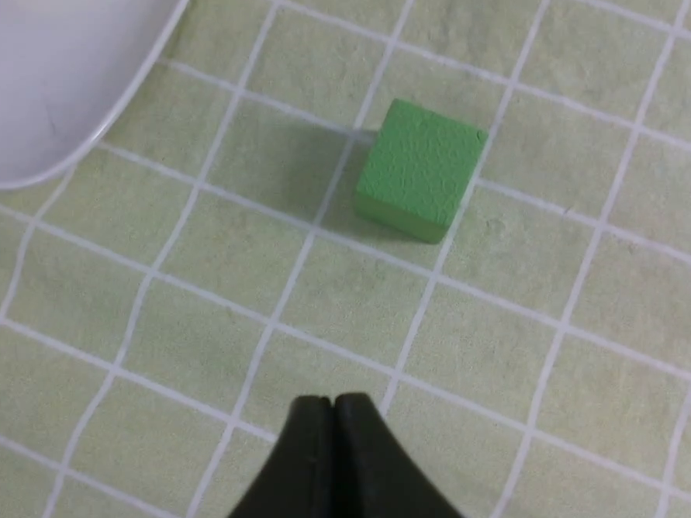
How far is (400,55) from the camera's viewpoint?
0.905ft

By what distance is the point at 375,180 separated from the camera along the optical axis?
0.764 ft

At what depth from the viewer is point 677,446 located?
250mm

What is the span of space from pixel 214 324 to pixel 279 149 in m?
0.072

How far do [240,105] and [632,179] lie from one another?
14.9 cm

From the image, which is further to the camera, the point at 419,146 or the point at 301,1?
the point at 301,1

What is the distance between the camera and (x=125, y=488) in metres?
0.249

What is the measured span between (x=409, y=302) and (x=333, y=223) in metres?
0.041

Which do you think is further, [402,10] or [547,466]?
[402,10]

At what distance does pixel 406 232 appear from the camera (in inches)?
10.23

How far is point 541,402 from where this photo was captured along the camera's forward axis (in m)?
0.253

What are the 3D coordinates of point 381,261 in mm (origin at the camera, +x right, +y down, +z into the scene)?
(13, 1, 262)

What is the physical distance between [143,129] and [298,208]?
2.71 inches

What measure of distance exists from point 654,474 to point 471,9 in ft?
0.598

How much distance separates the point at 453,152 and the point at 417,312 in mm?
61

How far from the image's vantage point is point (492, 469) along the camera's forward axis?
0.817ft

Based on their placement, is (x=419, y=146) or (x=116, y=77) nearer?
(x=419, y=146)

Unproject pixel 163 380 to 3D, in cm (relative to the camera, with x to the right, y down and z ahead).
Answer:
(-6.7, 4.5, 25.5)

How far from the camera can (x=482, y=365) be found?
0.838ft

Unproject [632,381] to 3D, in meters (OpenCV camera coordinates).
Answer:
(0.100, 0.043, 0.254)

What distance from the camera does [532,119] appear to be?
271 millimetres
